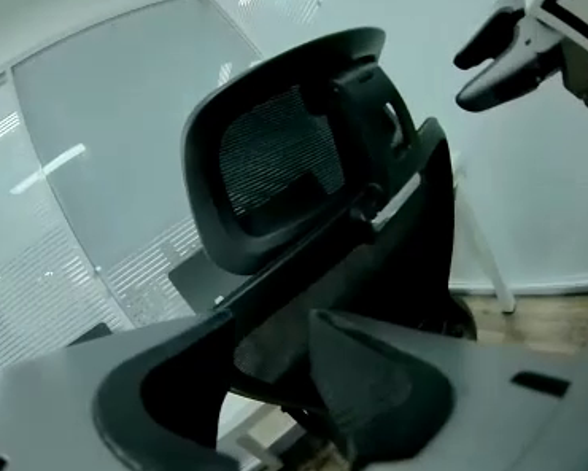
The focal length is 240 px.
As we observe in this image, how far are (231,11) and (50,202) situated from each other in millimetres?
1398

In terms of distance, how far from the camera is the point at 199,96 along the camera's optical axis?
3.216 feet

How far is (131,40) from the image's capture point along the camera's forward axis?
829mm

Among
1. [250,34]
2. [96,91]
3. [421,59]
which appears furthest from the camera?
[250,34]

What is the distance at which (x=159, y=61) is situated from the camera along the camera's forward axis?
897 millimetres

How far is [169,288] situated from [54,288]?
47.9 cm

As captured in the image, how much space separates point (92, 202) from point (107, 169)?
0.153 meters

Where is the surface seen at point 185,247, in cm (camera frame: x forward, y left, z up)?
(93.1, 44.4, -5.8)

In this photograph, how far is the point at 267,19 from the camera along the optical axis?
91.0cm

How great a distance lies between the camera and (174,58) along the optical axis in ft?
3.044

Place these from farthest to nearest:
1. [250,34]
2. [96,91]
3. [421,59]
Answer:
[250,34]
[96,91]
[421,59]

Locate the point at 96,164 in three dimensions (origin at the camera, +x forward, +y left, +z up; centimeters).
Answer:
(78.1, 82.8, 27.0)

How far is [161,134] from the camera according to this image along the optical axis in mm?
902

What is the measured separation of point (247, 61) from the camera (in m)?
1.091

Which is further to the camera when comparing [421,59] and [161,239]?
[161,239]

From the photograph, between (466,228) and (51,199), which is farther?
(466,228)

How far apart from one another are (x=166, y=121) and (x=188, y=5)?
873mm

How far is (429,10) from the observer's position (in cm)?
50.8

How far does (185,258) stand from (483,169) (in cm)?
121.2

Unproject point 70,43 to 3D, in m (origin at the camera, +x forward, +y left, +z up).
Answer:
(0.683, 1.161, 0.956)

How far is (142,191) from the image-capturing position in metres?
0.865

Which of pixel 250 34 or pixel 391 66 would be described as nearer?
pixel 391 66

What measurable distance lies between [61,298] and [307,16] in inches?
61.97
